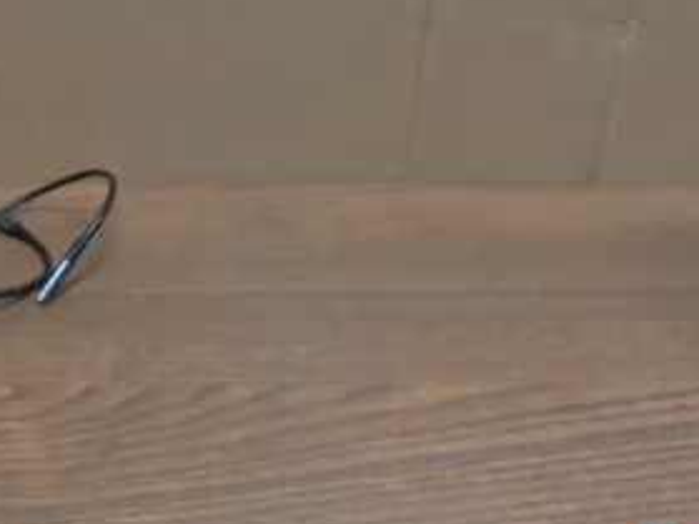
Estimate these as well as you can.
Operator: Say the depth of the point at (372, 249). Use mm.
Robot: around 539 mm
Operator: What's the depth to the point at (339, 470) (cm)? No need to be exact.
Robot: around 35 cm
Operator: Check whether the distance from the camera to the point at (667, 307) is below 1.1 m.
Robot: yes
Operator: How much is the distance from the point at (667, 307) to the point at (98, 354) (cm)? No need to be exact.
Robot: around 33 cm
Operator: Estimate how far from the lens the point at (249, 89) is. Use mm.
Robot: around 592 mm
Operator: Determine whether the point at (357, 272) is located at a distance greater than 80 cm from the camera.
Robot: no
